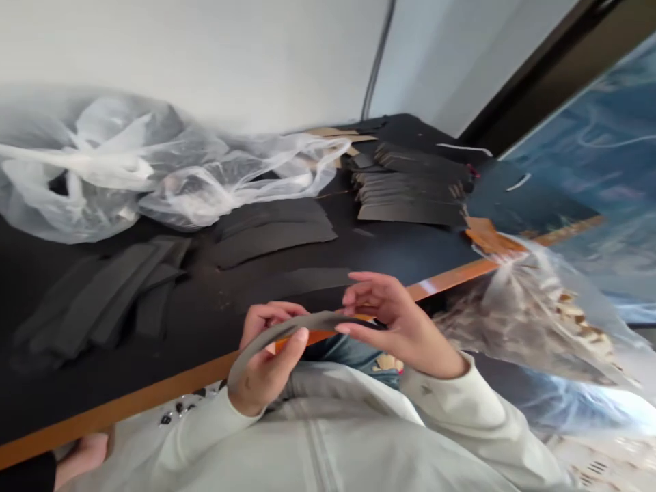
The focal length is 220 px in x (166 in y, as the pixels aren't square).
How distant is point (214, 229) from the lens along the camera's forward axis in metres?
0.362

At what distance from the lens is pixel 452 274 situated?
1.319 feet

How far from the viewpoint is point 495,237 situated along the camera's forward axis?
465 millimetres

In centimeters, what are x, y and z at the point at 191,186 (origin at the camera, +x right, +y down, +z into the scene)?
(-19.8, -11.5, 28.4)

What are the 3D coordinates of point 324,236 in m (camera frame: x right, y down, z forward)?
(-0.008, -0.022, 0.394)

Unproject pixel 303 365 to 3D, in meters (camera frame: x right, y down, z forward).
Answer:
(-0.041, 0.255, 0.351)

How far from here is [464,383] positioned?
22.5 centimetres

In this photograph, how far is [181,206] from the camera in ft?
0.952

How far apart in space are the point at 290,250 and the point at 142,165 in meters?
0.268

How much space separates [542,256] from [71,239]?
0.807m

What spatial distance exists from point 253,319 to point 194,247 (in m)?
0.235

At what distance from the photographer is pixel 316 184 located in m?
0.422

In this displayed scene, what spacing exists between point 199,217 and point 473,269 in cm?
46.1

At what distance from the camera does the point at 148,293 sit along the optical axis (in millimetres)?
272

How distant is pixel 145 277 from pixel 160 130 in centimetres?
30.9

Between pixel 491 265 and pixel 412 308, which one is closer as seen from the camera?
pixel 412 308

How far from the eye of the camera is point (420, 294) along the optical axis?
0.381 m

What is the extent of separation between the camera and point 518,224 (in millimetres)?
499

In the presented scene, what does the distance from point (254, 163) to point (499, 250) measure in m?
0.465
